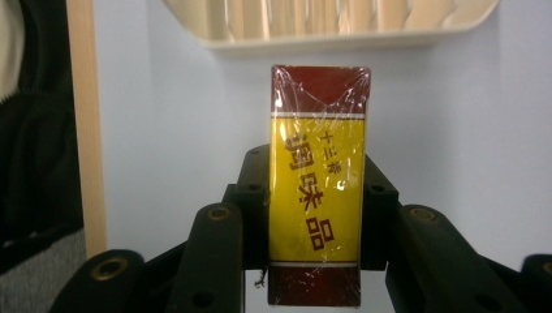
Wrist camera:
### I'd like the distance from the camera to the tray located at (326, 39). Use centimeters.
20.8 centimeters.

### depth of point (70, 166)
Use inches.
It's roughly 11.4 inches from the lens.

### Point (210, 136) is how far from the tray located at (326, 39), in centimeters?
Estimated: 12.9 centimeters.

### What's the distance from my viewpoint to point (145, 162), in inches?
I'd say 10.3 inches.

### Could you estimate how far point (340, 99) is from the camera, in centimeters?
About 7.7 centimeters.

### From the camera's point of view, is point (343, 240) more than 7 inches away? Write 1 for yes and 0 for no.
0

